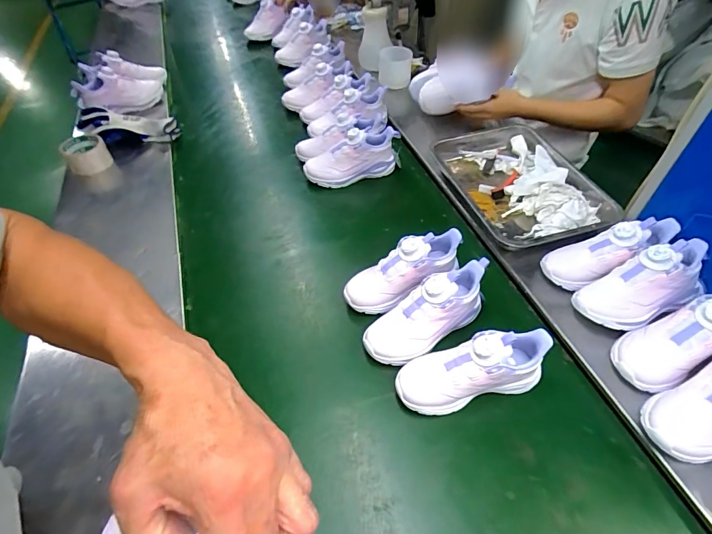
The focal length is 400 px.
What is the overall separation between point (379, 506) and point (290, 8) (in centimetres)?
168.1

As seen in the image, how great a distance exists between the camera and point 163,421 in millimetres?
240

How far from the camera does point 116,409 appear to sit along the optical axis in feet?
1.854

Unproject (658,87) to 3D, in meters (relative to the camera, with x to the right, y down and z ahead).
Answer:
(1.344, -0.798, 1.787)

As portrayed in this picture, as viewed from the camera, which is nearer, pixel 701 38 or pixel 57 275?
pixel 57 275

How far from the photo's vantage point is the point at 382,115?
1.004 metres

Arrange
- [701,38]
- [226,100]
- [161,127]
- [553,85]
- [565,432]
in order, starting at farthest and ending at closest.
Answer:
[701,38]
[226,100]
[161,127]
[553,85]
[565,432]

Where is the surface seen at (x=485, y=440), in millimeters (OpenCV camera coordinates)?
(179, 241, 557)

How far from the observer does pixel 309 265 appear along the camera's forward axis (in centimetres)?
80.4

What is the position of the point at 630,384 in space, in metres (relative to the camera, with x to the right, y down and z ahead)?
(0.391, 0.167, 0.573)

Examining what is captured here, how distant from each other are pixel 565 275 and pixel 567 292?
28 mm

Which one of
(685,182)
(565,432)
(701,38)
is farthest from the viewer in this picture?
(701,38)

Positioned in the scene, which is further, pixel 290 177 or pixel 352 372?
pixel 290 177

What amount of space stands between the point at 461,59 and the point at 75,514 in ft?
4.526

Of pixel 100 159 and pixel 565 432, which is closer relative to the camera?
pixel 565 432

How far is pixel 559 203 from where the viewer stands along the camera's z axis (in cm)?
77.2

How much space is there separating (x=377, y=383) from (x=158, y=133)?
908 mm

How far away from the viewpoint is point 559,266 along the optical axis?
0.683 meters

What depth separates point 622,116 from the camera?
34.45 inches

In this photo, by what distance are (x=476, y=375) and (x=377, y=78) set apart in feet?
3.335

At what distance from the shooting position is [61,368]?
0.597 metres

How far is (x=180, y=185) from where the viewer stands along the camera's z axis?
97.8 centimetres
